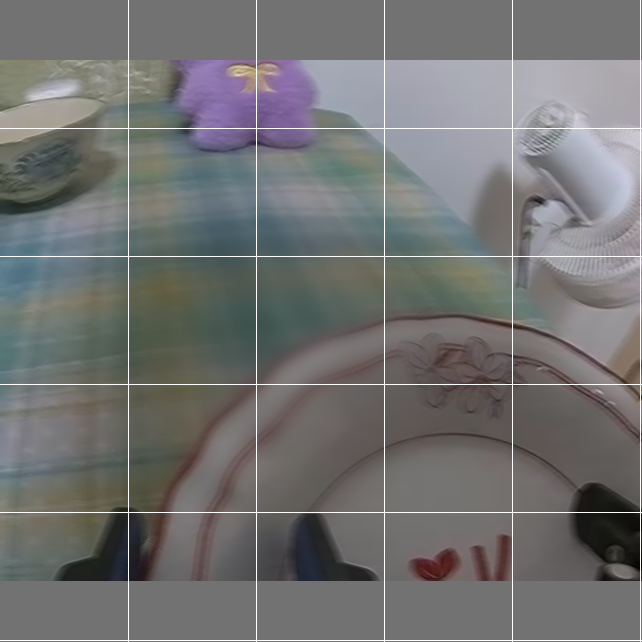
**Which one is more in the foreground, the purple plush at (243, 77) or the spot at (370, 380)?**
The spot at (370, 380).

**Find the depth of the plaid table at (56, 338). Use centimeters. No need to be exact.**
21 centimeters.

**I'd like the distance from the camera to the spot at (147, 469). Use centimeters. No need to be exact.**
17 centimeters.

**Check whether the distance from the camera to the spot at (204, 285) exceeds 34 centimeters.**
No.

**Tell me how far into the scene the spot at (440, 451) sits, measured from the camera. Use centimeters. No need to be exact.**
15 centimeters.

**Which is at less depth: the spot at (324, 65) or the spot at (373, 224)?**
The spot at (373, 224).

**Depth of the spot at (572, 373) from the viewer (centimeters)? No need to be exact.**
15 centimeters.

